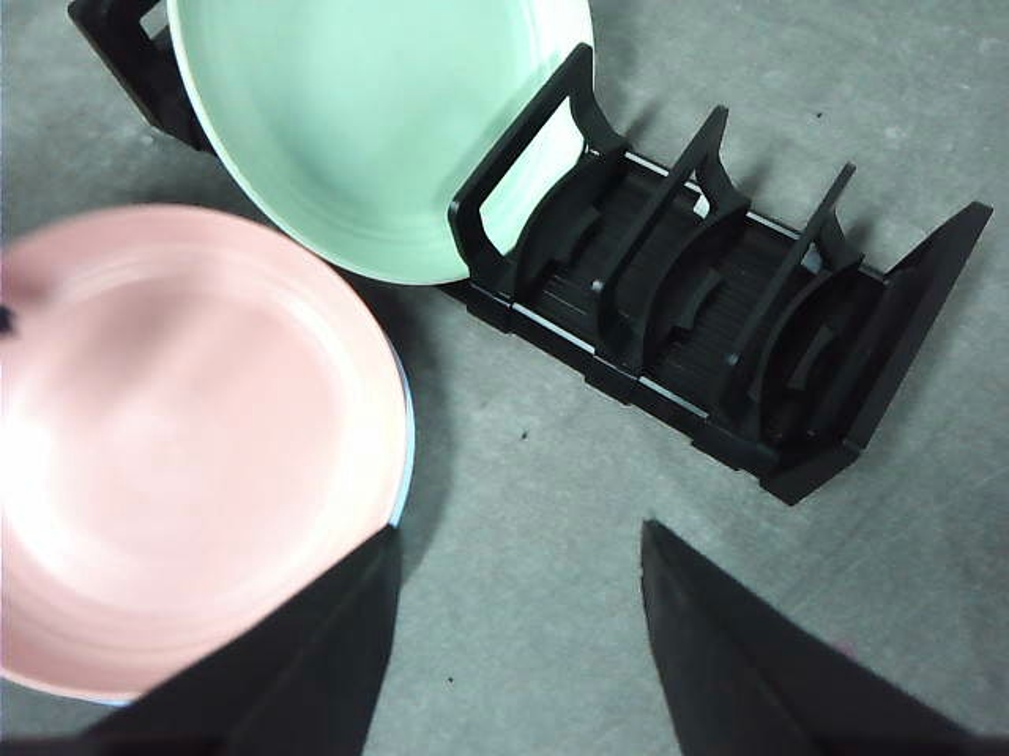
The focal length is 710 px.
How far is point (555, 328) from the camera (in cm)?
32.5
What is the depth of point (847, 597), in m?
0.296
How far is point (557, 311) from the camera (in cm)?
34.2
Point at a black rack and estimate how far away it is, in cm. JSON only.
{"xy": [751, 331], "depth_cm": 25.8}
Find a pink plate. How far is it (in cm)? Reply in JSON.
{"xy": [205, 437], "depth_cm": 33.2}
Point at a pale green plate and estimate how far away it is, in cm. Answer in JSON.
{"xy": [349, 111], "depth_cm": 30.8}
